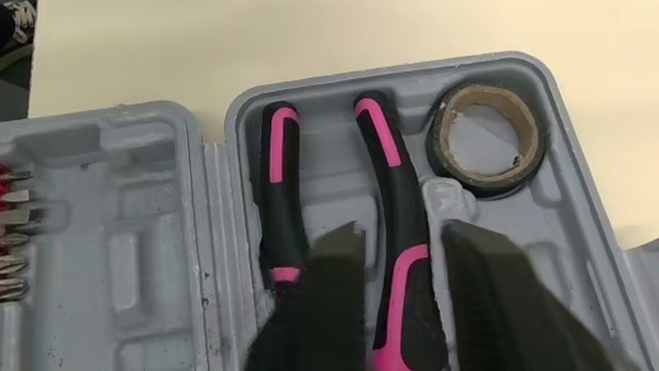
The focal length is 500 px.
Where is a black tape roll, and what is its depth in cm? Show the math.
Location: (465, 94)
Opposite edges: (436, 110), (537, 167)
Size in pixels = √((537 − 436)² + (167 − 110)²) = 116 px
True size ≈ 4.1 cm
Distance from the camera = focal length × true size / size in pixels = 500 × 4.1 / 116 = 17.7 cm
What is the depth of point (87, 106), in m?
0.20
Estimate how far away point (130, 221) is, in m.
0.17
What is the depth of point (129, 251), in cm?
16.6
